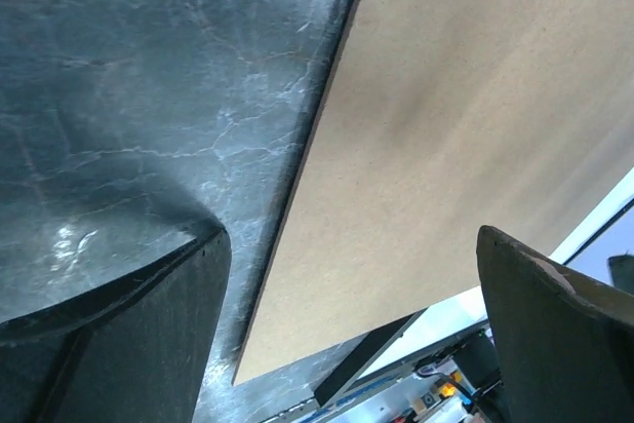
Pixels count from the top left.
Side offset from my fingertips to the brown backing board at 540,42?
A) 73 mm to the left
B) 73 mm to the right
B

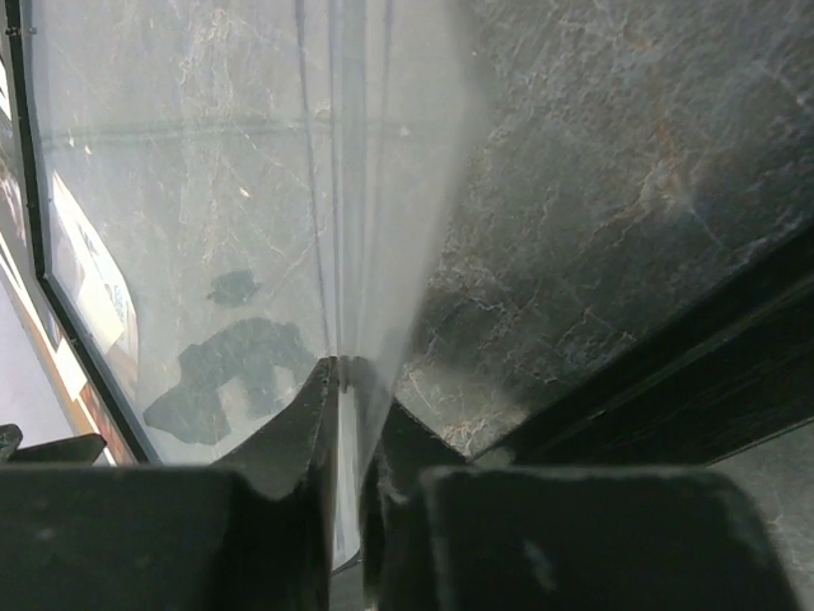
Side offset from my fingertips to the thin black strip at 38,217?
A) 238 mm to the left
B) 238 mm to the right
A

